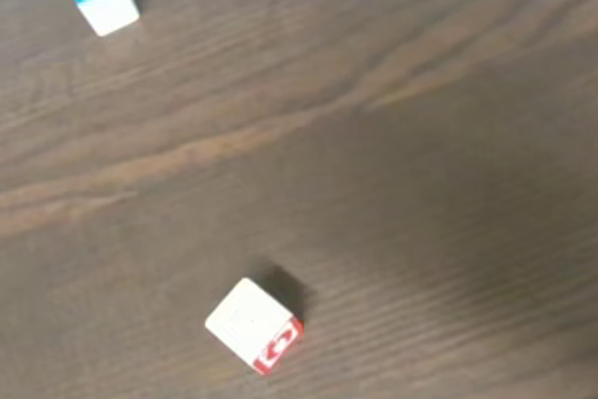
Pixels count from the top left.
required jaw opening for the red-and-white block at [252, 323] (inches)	1.5
